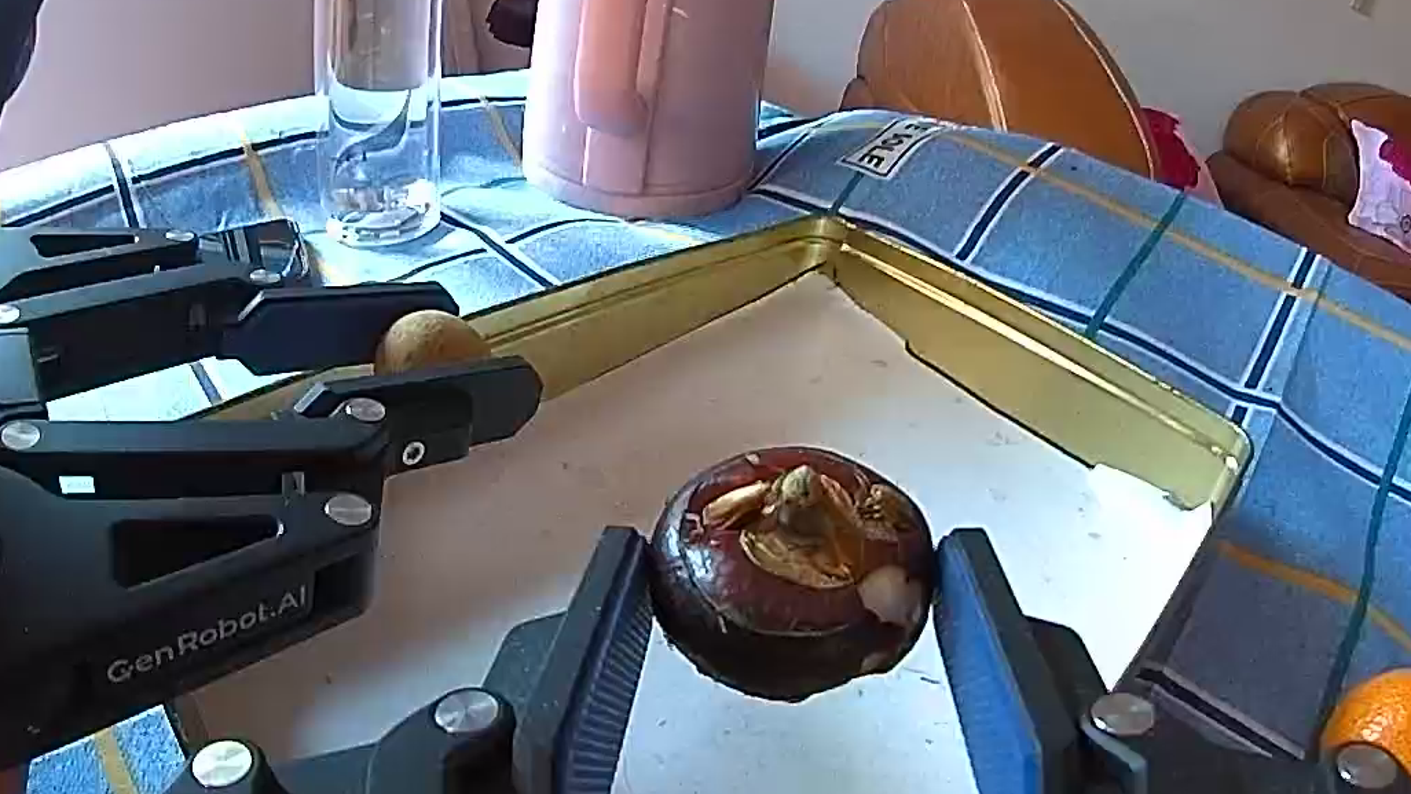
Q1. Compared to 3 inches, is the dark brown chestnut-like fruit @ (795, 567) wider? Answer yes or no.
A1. No

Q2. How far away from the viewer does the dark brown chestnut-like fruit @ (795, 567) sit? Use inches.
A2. 4 inches

